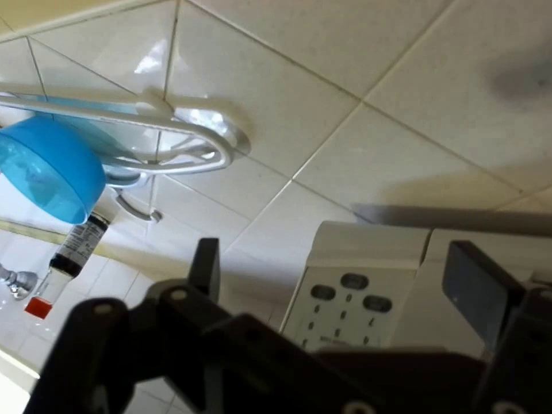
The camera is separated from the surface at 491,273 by 13.4cm.
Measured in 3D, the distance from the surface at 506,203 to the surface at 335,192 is 11.0cm.
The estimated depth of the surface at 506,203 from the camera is 25.5cm.
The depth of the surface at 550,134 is 20.3cm.
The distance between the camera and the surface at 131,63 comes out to 27.3cm.
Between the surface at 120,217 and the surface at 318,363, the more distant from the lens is the surface at 120,217.
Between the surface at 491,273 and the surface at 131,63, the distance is 24.3cm.
